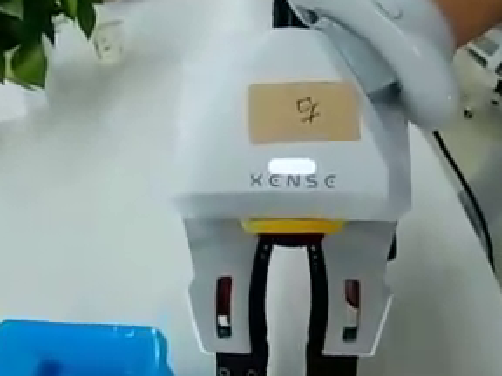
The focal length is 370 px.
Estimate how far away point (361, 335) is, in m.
0.148
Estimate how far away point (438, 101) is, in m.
0.085
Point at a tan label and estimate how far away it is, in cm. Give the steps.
Position in the image: (290, 112)
Edges: (247, 114), (357, 110)
Span in pixels = sqrt((357 - 247)^2 + (114 - 110)^2) = 110 px
Actual span: about 2.6 cm
Distance from the camera = focal length * actual span / span in pixels = 370 * 2.6 / 110 = 8.7 cm
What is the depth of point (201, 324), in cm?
15.1
